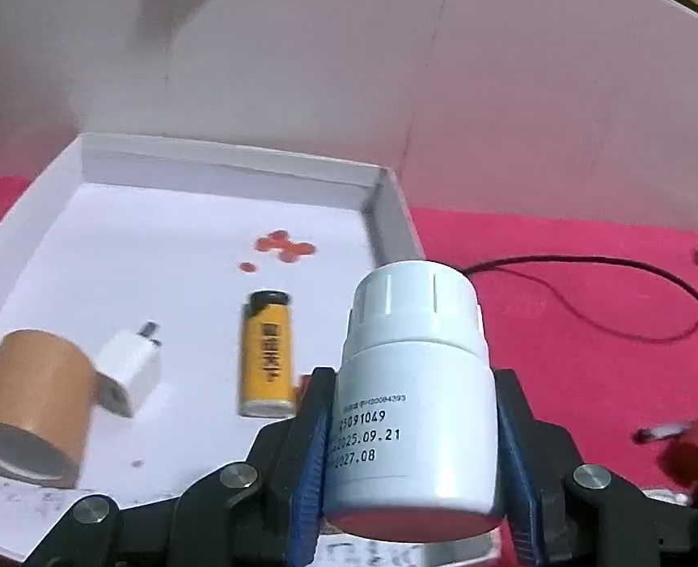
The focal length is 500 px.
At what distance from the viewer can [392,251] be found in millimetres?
337

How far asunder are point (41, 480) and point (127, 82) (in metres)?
0.278

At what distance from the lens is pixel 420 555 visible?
0.613 feet

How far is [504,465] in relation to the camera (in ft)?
0.290

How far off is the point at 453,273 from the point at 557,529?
6.7cm

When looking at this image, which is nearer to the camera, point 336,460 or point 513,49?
point 336,460

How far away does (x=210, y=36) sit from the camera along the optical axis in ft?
1.039

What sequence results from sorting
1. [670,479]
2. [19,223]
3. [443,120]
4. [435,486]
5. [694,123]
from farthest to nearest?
[694,123]
[443,120]
[19,223]
[670,479]
[435,486]

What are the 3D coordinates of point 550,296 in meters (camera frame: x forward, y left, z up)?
(0.361, -0.154, -0.011)

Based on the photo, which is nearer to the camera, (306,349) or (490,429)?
(490,429)

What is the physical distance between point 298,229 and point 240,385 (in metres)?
0.151

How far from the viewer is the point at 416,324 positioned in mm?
103

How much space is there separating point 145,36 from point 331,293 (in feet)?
0.744

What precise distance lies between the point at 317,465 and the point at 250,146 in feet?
1.065

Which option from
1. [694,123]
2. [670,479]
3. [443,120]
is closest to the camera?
[670,479]

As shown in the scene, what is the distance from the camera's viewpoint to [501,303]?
345mm

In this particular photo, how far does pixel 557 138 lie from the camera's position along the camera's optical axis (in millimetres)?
414

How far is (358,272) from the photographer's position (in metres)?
0.337

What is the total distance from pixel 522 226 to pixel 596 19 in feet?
0.668

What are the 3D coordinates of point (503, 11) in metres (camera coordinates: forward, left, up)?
(0.335, -0.116, 0.213)

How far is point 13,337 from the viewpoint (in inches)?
6.91

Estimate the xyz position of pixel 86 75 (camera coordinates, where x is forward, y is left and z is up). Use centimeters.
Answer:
(31.3, 20.1, 15.0)

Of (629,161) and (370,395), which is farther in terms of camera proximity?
(629,161)
